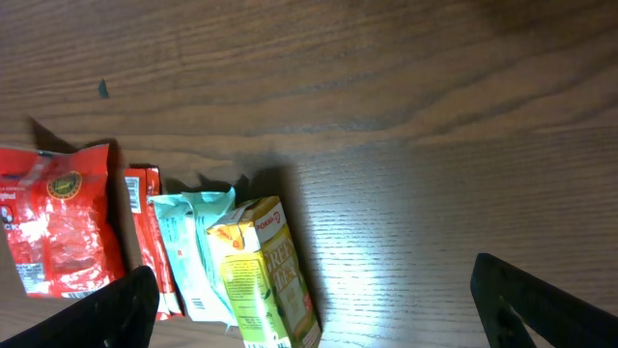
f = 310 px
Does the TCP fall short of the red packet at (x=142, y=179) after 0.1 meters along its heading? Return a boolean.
true
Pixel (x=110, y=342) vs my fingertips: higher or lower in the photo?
In the photo, pixel (x=110, y=342) appears lower than the fingertips.
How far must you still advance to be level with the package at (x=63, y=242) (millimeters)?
Close to 156 millimeters.
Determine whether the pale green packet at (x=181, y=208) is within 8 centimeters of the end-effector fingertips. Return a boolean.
false
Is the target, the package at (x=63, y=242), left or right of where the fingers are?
Left, judging by the image.
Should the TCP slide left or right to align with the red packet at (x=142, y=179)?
Left, that's it.
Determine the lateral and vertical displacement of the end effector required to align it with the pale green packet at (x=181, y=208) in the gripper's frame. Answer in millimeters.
You'd move 104 millimeters to the left and 63 millimeters down.
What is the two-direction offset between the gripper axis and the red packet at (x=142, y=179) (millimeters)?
To center the red packet at (x=142, y=179) on the tool axis, the gripper moves 149 millimeters to the left and 51 millimeters down.
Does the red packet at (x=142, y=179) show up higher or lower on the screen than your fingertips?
In the photo, the red packet at (x=142, y=179) appears higher than the fingertips.
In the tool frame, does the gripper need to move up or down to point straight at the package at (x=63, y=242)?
For pointing at the package at (x=63, y=242), the required vertical shift in the gripper frame is down.
